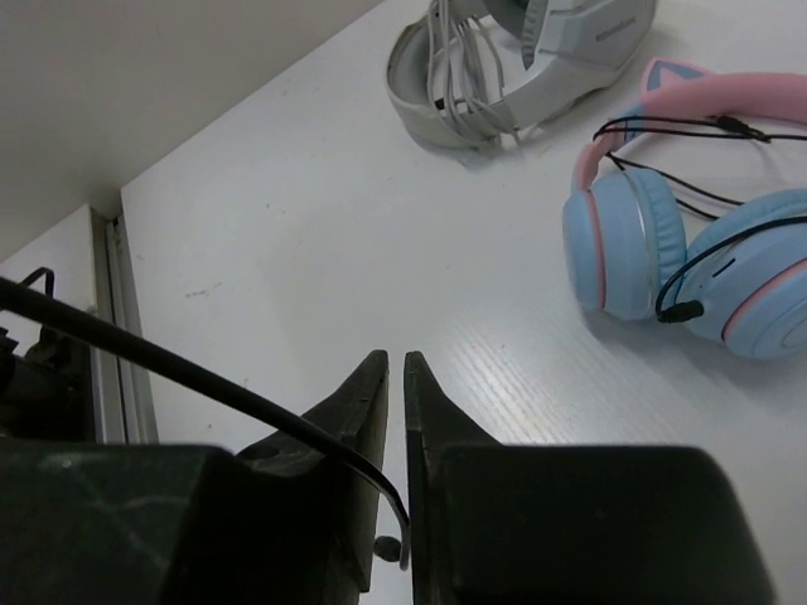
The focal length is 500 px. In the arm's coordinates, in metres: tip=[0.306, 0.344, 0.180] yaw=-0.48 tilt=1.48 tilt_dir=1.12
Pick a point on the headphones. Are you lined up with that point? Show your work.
Headphones: pixel (578, 43)
Where the gripper would land, going straight down: (508, 488)
Gap right in the picture ≈ 0.093 m
Gap up in the picture ≈ 0.273 m
Picture right, in the arm's axes = (cos(yaw), sin(yaw)) = (cos(-0.48), sin(-0.48)) = (0.887, -0.462)
Picture up, in the arm's axes = (-sin(yaw), cos(yaw)) = (0.462, 0.887)
Move = gap right × picture right + gap up × picture up = 0.093 × (0.887, -0.462) + 0.273 × (0.462, 0.887) = (0.209, 0.199) m
Target = tip + move = (0.306, 0.344) + (0.209, 0.199) = (0.515, 0.543) m
Length of the move = √(0.209² + 0.199²) = 0.289 m
Lined up (within 0.02 m)? 0.289 ≥ 0.02, so no
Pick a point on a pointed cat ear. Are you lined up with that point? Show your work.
Pointed cat ear: pixel (665, 72)
Where the gripper would land, going straight down: (508, 488)
Gap right in the picture ≈ 0.148 m
Gap up in the picture ≈ 0.260 m
Picture right, in the arm's axes = (cos(yaw), sin(yaw)) = (cos(-0.48), sin(-0.48)) = (0.887, -0.462)
Picture up, in the arm's axes = (-sin(yaw), cos(yaw)) = (0.462, 0.887)
Move = gap right × picture right + gap up × picture up = 0.148 × (0.887, -0.462) + 0.260 × (0.462, 0.887) = (0.251, 0.162) m
Target = tip + move = (0.306, 0.344) + (0.251, 0.162) = (0.557, 0.506) m
Length of the move = √(0.251² + 0.162²) = 0.299 m
Lined up (within 0.02 m)? 0.299 ≥ 0.02, so no
